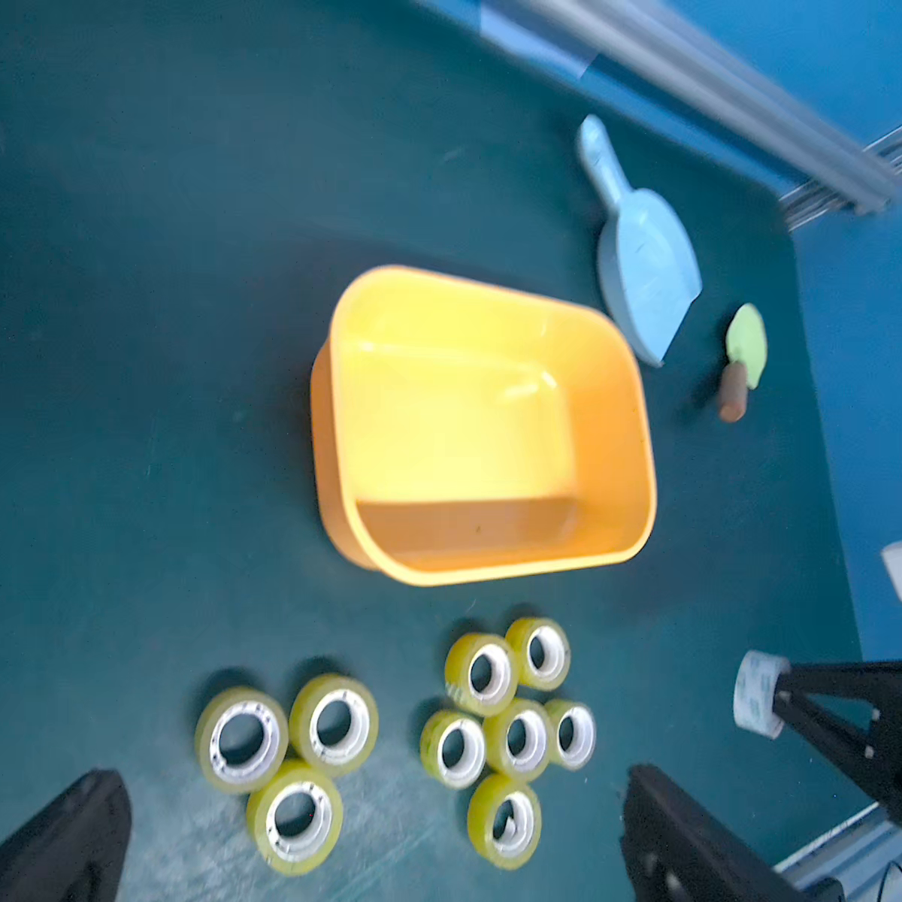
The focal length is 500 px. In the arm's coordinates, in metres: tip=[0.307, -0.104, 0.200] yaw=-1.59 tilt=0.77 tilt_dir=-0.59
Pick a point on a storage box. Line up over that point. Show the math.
Storage box: pixel (461, 523)
Going straight down, the gripper lands at: (207, 635)
Offset right in the image ≈ 0.162 m
Offset up in the image ≈ 0.058 m
Image right, in the arm's axes = (cos(yaw), sin(yaw)) = (cos(-1.59), sin(-1.59)) = (-0.019, -1.000)
Image up, in the arm's axes = (-sin(yaw), cos(yaw)) = (1.000, -0.019)
Move = offset right × image right + offset up × image up = 0.162 × (-0.019, -1.000) + 0.058 × (1.000, -0.019) = (0.055, -0.163) m
Goal = tip + move = (0.307, -0.104) + (0.055, -0.163) = (0.362, -0.267) m
Distance to move = √(0.055² + (-0.163)²) = 0.172 m
Lined up already (within 0.02 m)? 0.172 ≥ 0.02, so no
